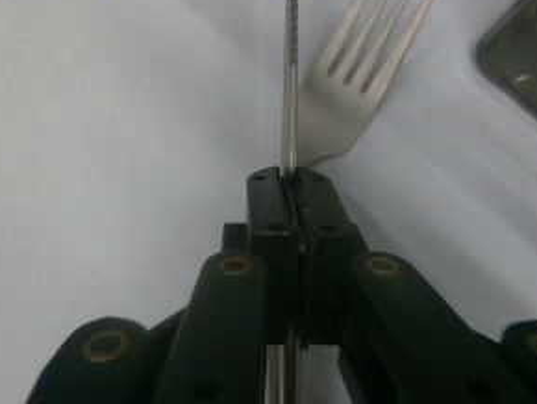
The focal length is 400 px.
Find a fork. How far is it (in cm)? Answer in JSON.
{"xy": [345, 84], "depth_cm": 12.7}
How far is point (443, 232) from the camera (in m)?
0.118
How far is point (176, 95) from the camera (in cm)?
12.9
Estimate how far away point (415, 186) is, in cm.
12.2
